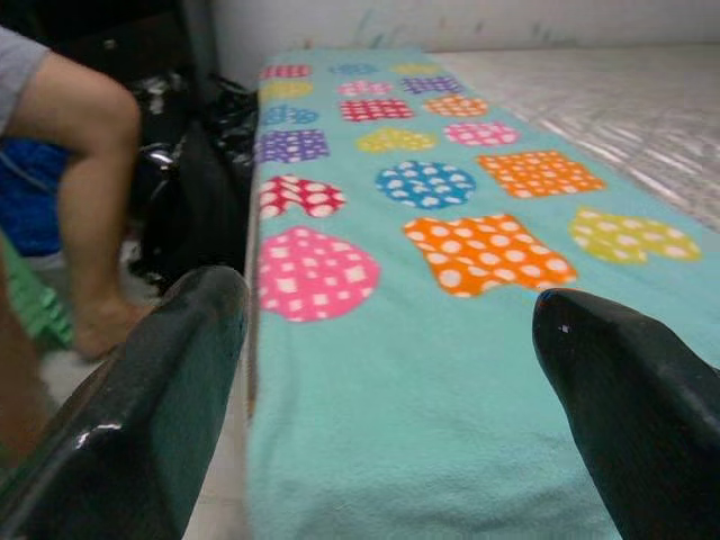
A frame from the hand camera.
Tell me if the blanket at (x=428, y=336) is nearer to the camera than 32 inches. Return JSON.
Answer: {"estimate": true}
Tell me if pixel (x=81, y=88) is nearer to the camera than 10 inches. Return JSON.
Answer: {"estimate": false}
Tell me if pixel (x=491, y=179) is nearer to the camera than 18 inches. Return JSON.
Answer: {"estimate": false}
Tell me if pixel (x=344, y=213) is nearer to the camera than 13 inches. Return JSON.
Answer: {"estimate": false}
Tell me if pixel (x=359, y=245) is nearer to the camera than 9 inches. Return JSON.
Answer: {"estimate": false}
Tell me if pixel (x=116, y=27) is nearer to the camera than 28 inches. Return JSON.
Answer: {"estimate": false}
